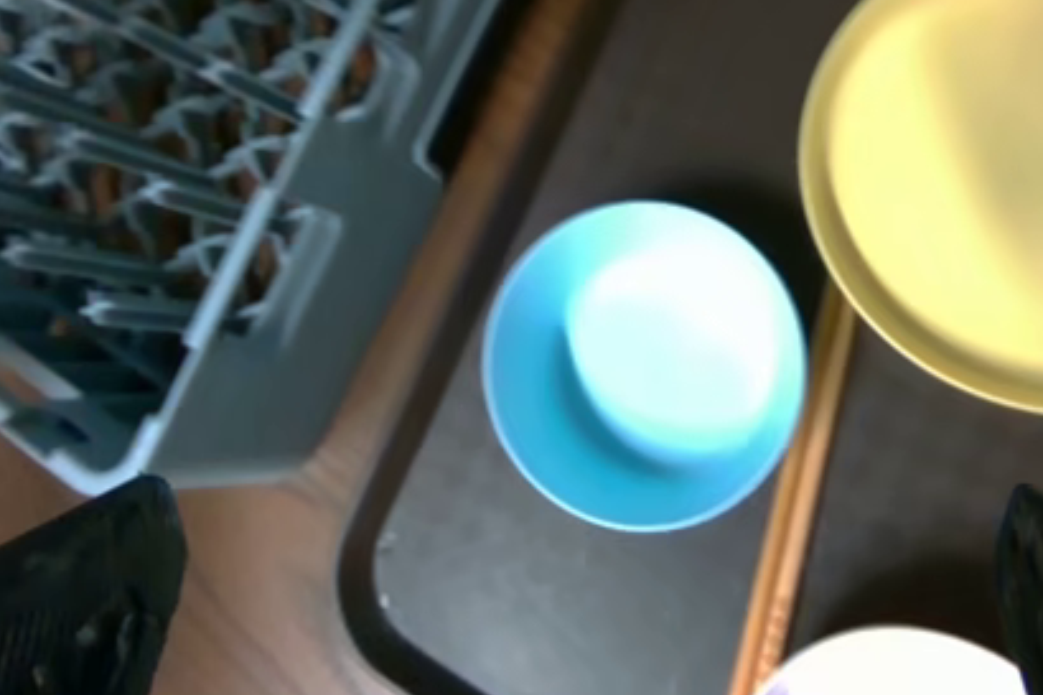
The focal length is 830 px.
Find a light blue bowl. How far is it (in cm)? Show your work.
Pixel: (627, 459)
Edges: (528, 250), (760, 482)
Size in pixels = sqrt((760 - 528)**2 + (482 - 250)**2) = 328 px
Physical size ~ 12.2 cm
Depth = focal length * physical size / size in pixels = 830 * 12.2 / 328 = 30.9 cm
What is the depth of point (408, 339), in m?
0.386
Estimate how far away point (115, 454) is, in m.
0.324
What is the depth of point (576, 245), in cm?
33.4
